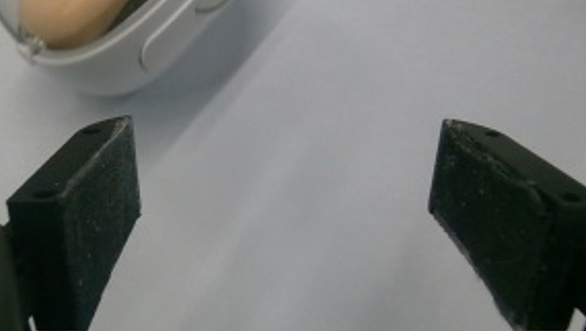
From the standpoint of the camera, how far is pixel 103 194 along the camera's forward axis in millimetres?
87

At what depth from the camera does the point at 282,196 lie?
21.2cm

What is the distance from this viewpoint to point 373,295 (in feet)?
0.66

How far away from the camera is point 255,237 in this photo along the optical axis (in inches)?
8.05

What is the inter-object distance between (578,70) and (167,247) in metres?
0.23

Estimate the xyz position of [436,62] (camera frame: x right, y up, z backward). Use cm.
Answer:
(7.5, 5.4, -24.2)

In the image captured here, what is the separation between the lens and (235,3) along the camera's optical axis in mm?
244

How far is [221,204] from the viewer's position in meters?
0.21

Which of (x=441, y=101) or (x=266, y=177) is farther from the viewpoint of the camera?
(x=441, y=101)

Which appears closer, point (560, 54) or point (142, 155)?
point (142, 155)

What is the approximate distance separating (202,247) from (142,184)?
0.04 metres

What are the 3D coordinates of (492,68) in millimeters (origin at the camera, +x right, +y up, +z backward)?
(105, 51, -243)

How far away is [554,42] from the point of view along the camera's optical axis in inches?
9.93

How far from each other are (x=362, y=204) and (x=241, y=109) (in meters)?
0.07

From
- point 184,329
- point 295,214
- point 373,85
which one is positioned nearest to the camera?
point 184,329

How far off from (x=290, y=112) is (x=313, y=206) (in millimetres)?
49

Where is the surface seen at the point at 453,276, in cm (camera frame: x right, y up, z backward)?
(7.2, -5.0, -20.8)

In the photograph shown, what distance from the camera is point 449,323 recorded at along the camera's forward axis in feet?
0.66

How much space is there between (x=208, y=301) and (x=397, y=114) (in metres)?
0.13

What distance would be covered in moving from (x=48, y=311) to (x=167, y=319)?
4.81 inches

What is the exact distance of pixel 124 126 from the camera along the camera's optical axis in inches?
3.91

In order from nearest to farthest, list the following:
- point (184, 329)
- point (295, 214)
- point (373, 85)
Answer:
point (184, 329) < point (295, 214) < point (373, 85)

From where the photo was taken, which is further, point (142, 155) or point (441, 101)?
point (441, 101)
